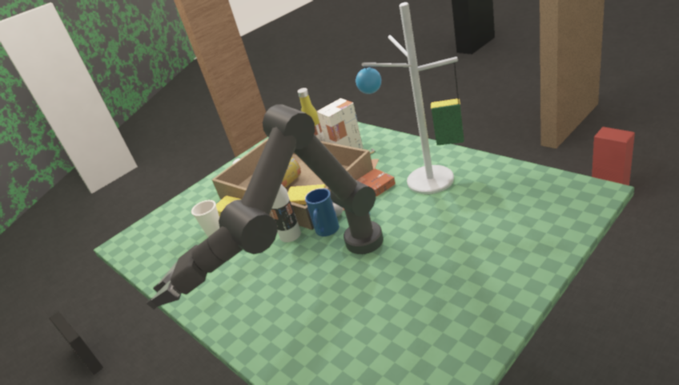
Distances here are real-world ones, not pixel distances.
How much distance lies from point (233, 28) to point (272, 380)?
2.205 meters

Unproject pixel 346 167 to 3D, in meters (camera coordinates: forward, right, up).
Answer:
(1.644, 0.021, 0.080)

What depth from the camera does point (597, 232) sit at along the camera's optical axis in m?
1.179

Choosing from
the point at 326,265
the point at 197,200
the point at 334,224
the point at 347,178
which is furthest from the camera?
the point at 197,200

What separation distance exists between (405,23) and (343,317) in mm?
689

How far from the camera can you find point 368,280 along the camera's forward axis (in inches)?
47.90

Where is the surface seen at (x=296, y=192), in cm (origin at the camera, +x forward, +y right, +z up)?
(154.1, -12.7, -0.1)

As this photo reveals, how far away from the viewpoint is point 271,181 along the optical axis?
0.966m

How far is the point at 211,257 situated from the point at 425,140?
70.3 cm

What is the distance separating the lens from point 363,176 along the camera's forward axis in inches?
60.37

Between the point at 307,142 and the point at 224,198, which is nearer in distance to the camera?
the point at 307,142

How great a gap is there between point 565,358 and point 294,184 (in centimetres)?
121.2

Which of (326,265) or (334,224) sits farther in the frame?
(334,224)

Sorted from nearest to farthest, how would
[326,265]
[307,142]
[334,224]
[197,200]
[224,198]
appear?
[307,142], [326,265], [334,224], [224,198], [197,200]

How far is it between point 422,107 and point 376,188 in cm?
26.3

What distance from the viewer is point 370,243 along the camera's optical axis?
127.4cm

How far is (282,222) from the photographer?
1364mm

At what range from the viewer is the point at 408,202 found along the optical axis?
1426 millimetres

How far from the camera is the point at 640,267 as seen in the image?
220.1cm

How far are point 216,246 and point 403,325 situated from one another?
42.7 centimetres

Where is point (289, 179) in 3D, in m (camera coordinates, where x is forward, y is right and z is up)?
(1.595, -0.153, 0.040)

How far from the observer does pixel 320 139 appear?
1707 mm
